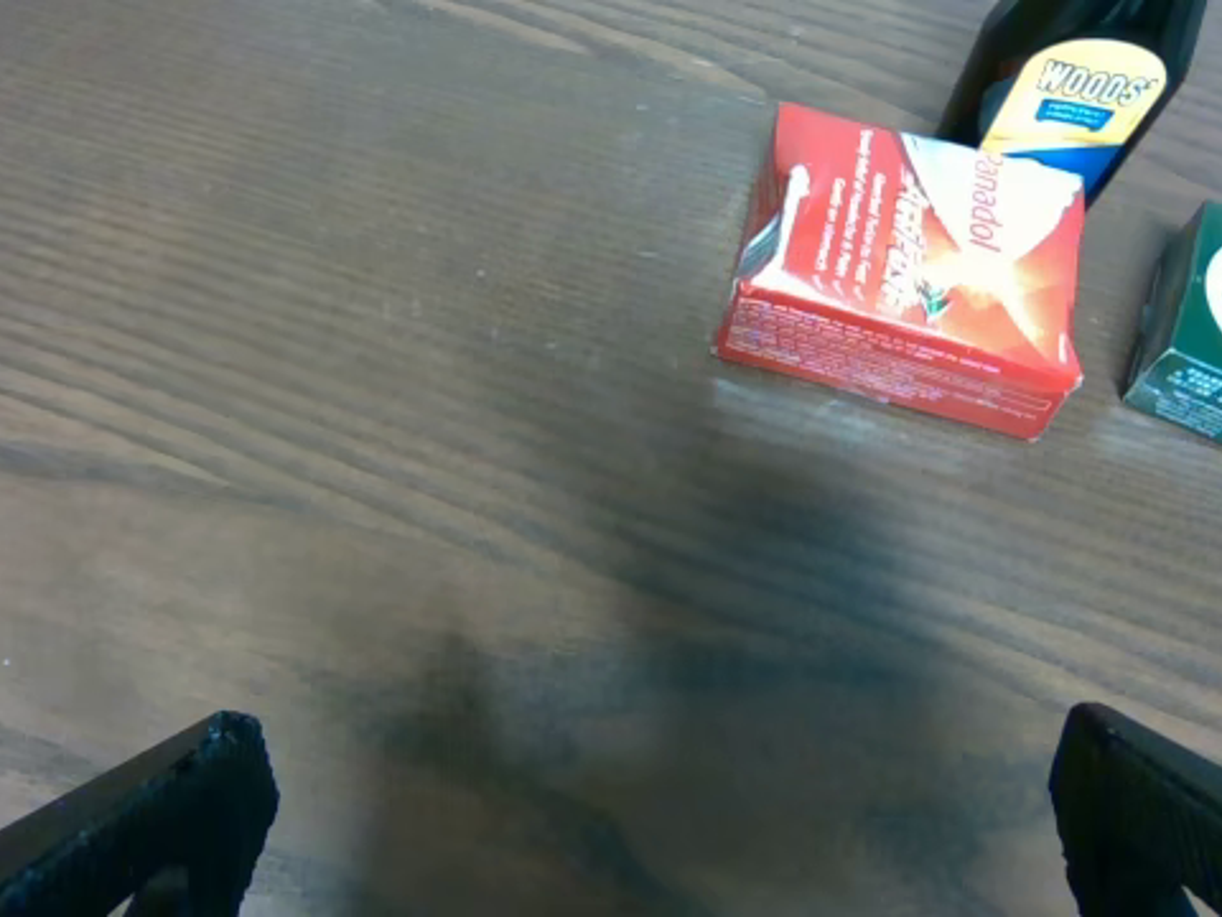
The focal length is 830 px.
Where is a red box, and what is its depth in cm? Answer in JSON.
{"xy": [905, 278], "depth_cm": 20.0}
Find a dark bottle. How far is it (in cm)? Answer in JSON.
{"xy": [1080, 62], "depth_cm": 20.1}
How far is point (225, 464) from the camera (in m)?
0.20
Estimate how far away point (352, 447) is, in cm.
20.4
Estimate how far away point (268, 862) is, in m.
0.16
